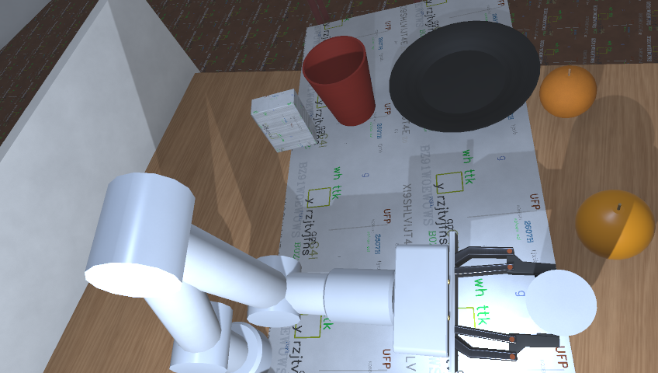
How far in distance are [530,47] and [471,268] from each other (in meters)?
0.377

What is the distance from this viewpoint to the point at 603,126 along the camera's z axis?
0.626 metres

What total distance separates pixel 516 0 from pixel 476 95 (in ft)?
5.276

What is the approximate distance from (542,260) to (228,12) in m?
2.488

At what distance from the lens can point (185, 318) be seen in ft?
1.373

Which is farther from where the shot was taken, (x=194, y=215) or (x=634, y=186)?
(x=194, y=215)

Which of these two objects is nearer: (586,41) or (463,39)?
(463,39)

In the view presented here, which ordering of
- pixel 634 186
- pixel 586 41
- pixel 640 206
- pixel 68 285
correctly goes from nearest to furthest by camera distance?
pixel 640 206 < pixel 634 186 < pixel 68 285 < pixel 586 41

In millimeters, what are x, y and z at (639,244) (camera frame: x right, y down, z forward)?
(307, 57, 496)

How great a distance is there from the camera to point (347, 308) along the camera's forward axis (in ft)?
1.670

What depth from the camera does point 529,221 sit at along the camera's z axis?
1.946ft

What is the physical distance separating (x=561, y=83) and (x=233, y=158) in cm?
48.3

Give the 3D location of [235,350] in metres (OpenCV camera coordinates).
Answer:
(-0.104, 0.183, 0.559)

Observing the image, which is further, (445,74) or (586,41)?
(586,41)

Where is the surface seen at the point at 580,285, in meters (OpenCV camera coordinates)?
(0.198, 0.078, 0.396)

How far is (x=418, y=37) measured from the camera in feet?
2.651

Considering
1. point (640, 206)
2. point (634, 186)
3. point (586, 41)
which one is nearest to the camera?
point (640, 206)

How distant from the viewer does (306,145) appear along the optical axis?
76.5cm

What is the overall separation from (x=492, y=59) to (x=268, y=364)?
52.1 centimetres

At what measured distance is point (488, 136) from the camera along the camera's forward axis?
671 millimetres

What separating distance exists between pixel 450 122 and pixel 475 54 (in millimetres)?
133

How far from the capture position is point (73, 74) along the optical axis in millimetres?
717

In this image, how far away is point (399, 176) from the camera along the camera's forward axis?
0.684m
